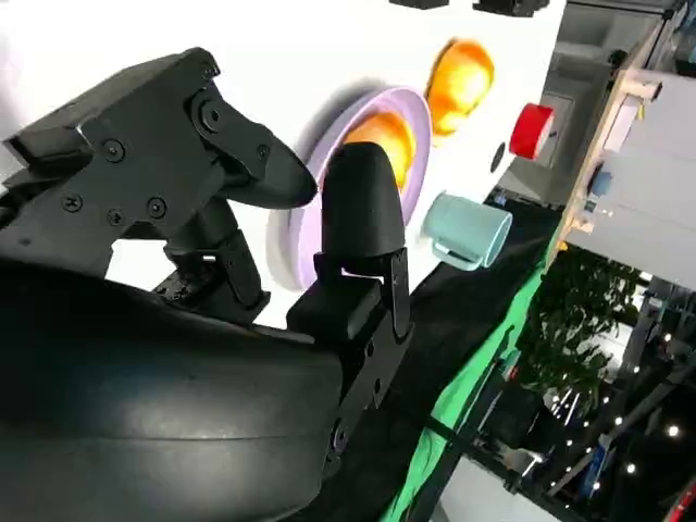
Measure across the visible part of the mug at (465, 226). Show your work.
Real span ≈ 8.7 cm
Opposite edges: (453, 265), (474, 202)
Span in the image = sqrt((474 - 453)^2 + (265 - 202)^2) = 66 px
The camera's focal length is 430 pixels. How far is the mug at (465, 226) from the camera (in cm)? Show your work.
Distance from the camera = focal length * real span / span in the image = 430 * 8.7 / 66 = 56.7 cm
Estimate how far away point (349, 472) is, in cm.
83.8
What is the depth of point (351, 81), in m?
0.312
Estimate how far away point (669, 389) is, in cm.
371.6
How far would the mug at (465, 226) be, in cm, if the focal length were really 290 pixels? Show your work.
Distance from the camera = focal length * real span / span in the image = 290 * 8.7 / 66 = 38.2 cm
